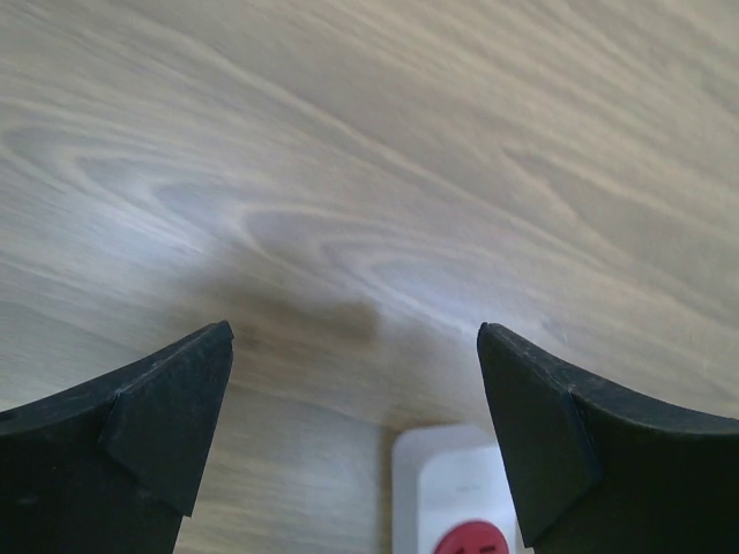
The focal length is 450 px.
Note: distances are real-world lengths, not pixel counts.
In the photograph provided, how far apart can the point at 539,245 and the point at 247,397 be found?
0.155m

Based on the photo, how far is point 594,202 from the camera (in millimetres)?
236

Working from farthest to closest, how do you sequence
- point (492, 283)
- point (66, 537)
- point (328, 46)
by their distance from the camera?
point (492, 283) > point (328, 46) > point (66, 537)

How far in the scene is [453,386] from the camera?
21.2cm

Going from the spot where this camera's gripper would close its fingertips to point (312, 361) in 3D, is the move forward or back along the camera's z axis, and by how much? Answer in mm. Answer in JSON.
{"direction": "forward", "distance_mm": 42}

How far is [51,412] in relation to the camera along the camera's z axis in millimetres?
78

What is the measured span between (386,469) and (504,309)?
9.3 centimetres

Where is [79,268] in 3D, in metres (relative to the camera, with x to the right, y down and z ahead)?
(-0.108, -0.006, 0.165)

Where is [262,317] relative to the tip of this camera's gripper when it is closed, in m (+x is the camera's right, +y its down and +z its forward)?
(-0.039, -0.002, 0.036)

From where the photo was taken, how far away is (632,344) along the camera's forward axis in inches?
9.64

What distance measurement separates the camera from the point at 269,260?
0.186 meters

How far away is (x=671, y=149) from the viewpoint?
25.2 cm

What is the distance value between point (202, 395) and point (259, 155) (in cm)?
10.2

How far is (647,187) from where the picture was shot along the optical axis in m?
0.247

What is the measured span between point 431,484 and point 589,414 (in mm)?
115

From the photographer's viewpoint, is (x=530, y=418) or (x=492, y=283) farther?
(x=492, y=283)

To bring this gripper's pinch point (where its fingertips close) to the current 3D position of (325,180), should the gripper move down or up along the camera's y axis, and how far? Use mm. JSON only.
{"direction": "up", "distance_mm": 60}

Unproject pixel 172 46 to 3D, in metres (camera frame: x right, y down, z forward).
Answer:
(-0.078, -0.092, 0.173)

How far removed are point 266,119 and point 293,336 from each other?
0.090 metres

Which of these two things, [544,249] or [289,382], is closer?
[289,382]

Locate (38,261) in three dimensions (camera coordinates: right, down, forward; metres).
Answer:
(-0.120, -0.008, 0.161)

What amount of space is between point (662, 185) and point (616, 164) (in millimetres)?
34

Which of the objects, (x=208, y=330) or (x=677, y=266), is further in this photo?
(x=677, y=266)

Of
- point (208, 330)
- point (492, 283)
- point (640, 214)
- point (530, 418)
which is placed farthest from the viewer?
point (640, 214)

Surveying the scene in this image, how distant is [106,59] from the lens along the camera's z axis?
0.167 metres

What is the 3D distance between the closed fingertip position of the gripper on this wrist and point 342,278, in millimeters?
50

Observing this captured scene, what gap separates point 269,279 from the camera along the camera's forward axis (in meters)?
0.186
